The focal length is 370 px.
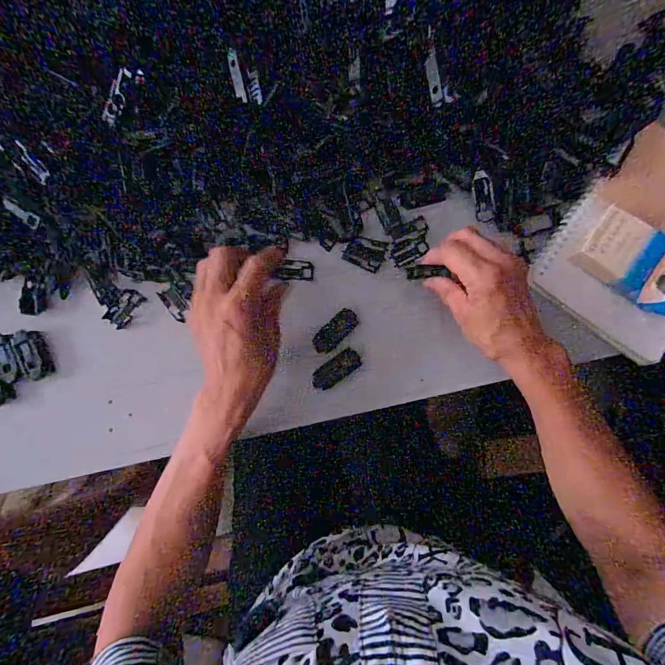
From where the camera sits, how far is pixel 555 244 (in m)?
0.364

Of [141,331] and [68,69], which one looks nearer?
[68,69]

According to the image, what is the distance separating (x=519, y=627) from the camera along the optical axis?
21.2 centimetres

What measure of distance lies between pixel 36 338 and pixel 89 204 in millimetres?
142

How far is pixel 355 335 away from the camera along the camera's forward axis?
0.371m

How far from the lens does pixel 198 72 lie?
327mm

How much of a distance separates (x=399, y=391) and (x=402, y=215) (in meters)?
0.179

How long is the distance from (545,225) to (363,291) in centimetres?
19.3

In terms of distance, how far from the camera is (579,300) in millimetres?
359

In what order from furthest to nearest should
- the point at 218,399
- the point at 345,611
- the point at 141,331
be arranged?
the point at 141,331 → the point at 218,399 → the point at 345,611

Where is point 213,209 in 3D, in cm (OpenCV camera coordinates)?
(-11.5, -12.0, 36.3)

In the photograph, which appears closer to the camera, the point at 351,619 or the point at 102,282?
the point at 351,619

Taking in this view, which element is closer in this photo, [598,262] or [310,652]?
[310,652]

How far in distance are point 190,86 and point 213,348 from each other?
0.236m

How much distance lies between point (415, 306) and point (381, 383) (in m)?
0.085

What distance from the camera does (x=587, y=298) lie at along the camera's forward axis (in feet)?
1.170

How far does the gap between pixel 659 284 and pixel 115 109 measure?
511mm

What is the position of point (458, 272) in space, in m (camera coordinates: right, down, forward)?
(0.103, -0.049, 0.302)

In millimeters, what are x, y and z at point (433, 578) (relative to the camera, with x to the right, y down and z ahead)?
(69, 168, 254)

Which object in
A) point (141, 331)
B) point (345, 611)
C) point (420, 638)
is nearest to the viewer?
point (420, 638)

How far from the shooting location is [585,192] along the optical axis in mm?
368

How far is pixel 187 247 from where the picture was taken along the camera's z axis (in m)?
0.370

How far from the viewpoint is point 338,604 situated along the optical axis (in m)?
0.243
